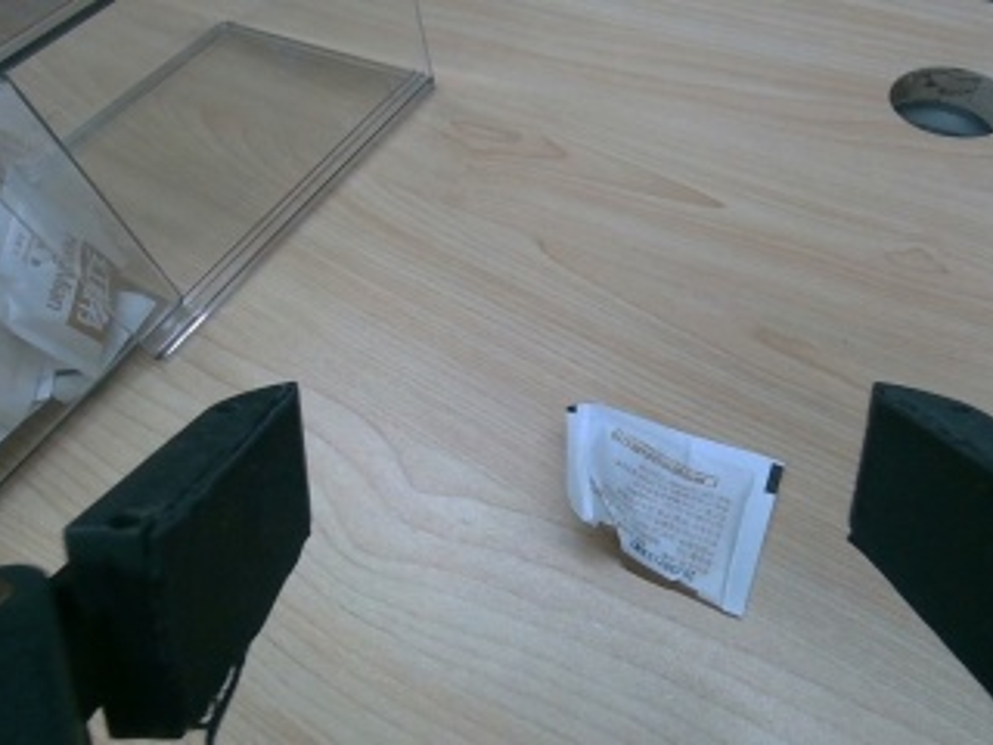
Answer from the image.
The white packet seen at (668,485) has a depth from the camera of eight inches.
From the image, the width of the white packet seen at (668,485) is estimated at two inches.
